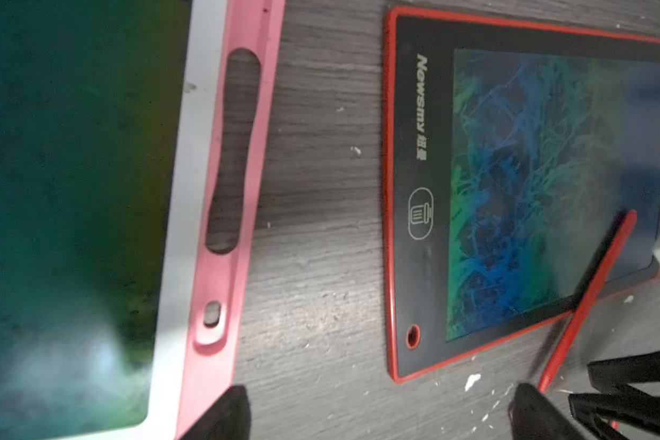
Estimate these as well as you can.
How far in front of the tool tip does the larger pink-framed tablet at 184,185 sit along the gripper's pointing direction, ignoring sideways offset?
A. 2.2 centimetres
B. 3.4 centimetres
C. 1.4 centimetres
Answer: B
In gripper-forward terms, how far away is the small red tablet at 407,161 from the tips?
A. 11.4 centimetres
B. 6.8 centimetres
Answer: B
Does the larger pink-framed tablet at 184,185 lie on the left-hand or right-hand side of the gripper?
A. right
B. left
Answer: B
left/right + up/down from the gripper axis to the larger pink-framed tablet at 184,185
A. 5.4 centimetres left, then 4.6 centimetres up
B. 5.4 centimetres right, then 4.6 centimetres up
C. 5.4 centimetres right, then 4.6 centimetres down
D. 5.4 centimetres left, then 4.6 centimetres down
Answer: A
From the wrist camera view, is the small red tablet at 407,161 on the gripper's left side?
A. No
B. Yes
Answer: A
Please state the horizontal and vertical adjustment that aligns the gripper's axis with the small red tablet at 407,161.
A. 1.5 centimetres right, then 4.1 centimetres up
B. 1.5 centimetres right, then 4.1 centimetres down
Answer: A
